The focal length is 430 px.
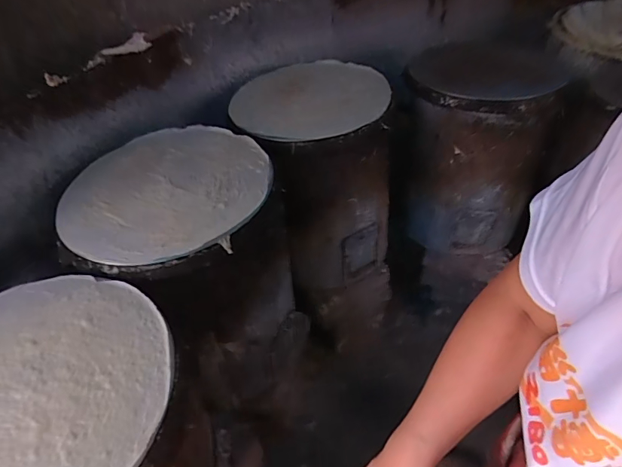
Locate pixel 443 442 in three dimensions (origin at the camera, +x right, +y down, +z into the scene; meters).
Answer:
(0.118, 0.187, 0.382)

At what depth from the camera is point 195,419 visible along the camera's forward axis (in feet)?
1.93

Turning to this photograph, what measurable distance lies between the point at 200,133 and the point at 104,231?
0.998 ft

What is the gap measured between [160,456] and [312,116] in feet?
2.29

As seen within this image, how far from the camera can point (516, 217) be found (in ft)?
4.00

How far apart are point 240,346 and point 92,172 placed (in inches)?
17.29

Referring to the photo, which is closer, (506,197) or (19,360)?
(19,360)

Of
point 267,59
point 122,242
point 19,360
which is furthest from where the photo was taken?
point 267,59

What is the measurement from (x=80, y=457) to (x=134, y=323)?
17.0 cm

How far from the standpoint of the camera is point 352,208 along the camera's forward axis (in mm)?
1057

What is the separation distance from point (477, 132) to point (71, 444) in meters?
0.96

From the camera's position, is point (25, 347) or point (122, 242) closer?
point (25, 347)

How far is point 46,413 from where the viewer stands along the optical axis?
0.47 meters

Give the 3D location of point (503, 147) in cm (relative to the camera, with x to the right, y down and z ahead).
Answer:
(45.8, -20.5, 101.7)

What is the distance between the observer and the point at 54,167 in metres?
0.90

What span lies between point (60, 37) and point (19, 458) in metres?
1.26

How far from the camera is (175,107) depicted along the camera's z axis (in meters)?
1.14

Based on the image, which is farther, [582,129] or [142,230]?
[582,129]

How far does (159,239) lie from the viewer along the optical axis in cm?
67.4

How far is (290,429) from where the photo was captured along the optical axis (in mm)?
1292

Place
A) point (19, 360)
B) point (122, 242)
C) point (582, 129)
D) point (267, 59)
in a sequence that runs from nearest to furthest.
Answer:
point (19, 360) → point (122, 242) → point (582, 129) → point (267, 59)

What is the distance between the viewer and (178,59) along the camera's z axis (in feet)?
3.53

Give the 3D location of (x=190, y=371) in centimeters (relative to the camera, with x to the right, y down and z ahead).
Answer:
(-15.7, 17.9, 55.5)
